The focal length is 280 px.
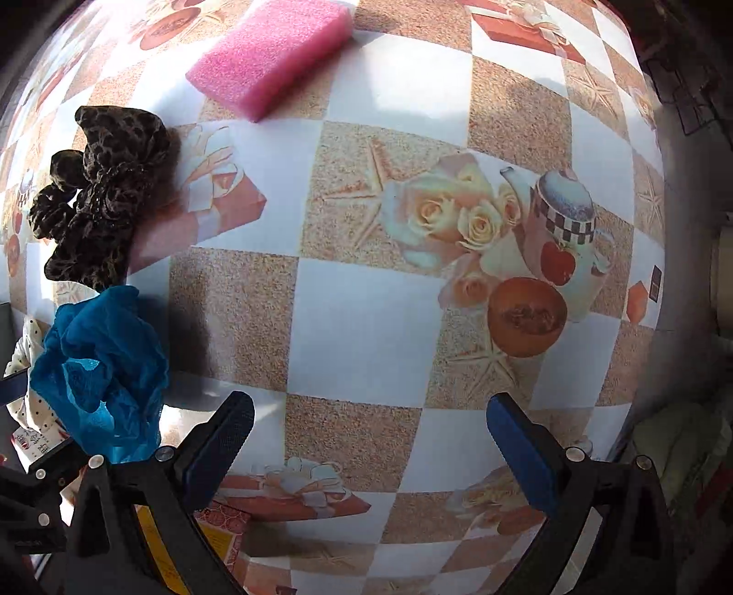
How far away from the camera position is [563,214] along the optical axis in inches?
4.46

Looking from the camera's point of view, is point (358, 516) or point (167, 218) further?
point (358, 516)

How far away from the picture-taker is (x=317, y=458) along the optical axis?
0.430ft

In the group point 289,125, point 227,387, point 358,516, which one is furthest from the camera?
point 358,516

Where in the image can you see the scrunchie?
(101, 192)

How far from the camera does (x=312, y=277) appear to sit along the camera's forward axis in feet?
0.373

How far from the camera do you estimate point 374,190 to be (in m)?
0.108

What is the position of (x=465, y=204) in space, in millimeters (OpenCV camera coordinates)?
(41, -47, 111)

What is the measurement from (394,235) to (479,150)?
0.191 ft

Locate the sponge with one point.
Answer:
[270, 50]

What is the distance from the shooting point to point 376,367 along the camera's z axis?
0.123 metres

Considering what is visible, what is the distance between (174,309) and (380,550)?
206 millimetres

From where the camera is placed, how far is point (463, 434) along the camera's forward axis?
0.133m

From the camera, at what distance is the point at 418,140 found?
104mm

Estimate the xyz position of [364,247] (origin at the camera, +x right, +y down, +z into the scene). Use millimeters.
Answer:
(-2, -27, 113)

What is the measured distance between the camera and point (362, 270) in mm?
114

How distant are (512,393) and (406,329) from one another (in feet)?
0.229

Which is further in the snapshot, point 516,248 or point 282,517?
point 282,517

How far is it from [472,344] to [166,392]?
160mm
